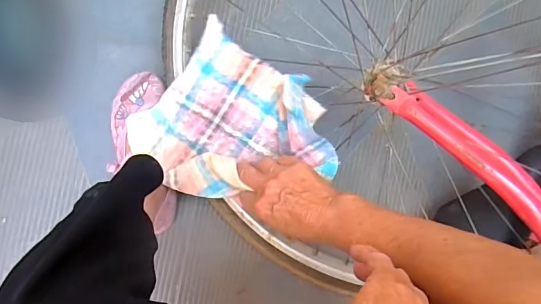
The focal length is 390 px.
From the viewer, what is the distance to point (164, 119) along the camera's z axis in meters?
0.53

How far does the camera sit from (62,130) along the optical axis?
0.60 meters

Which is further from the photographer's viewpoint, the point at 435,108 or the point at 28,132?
the point at 28,132

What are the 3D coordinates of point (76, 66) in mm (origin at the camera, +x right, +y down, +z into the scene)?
(-290, -128, 590)

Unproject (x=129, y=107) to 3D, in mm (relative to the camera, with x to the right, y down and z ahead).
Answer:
(-204, -64, 571)

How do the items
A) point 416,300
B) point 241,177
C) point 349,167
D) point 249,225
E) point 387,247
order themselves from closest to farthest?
point 416,300 → point 387,247 → point 241,177 → point 249,225 → point 349,167

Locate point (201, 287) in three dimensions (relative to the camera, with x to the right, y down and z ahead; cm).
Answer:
(-10.9, 21.3, 62.0)

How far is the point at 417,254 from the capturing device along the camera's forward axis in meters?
0.31

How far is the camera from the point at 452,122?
47.9 centimetres

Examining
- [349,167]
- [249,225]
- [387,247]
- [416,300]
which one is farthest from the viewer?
[349,167]

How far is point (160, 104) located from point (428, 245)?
0.39 metres

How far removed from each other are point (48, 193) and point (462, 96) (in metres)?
0.69

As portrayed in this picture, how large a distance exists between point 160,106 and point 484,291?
17.08 inches

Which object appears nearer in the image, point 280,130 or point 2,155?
point 280,130

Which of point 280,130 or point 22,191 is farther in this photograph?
point 22,191

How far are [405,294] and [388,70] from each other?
25.7cm

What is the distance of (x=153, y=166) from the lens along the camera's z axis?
376 millimetres

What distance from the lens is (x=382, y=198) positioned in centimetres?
65.8

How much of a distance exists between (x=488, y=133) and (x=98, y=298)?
2.179 ft

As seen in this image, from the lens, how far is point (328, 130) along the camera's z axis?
2.207 feet

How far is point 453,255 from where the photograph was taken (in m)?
0.29

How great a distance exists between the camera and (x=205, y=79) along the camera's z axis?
0.49 metres

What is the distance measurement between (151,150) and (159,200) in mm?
68
